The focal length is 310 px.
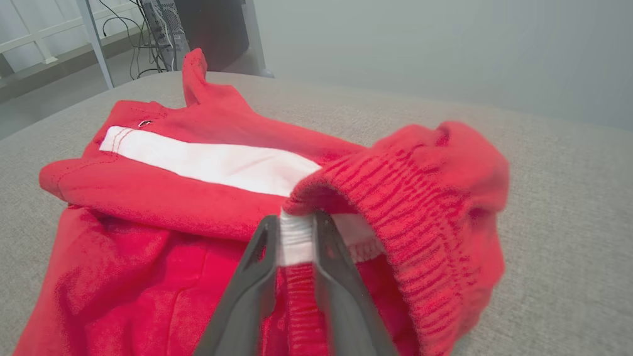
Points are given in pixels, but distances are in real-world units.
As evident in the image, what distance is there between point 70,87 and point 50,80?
0.23 metres

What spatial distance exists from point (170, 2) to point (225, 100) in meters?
1.16

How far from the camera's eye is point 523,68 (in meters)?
0.50

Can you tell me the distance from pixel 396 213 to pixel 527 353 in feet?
0.29

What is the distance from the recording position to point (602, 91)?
0.47 m

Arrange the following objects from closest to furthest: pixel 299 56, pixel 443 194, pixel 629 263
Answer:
pixel 443 194, pixel 629 263, pixel 299 56

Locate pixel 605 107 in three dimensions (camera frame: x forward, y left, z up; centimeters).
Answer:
(47.5, -42.0, 10.3)

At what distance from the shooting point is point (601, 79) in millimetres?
460

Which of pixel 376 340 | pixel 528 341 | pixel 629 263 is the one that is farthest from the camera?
pixel 629 263

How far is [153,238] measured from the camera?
14.4 centimetres

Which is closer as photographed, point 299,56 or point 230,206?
point 230,206

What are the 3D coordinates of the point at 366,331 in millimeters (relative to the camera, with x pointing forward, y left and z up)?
(62, -10, -31)

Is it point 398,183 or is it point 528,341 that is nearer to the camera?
point 398,183

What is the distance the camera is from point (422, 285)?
0.257 feet

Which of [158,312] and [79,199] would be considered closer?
[158,312]

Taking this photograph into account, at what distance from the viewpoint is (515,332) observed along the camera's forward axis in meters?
0.12

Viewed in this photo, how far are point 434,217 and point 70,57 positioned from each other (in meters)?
2.41

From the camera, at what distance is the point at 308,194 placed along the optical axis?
9.3 centimetres

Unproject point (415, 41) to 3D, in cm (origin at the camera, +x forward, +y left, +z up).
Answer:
(56.1, -16.8, 23.6)

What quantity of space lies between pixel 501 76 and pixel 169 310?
0.58 metres

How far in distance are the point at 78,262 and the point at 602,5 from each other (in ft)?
2.00

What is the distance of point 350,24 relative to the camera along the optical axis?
0.60 m

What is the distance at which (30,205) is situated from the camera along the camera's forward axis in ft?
0.70
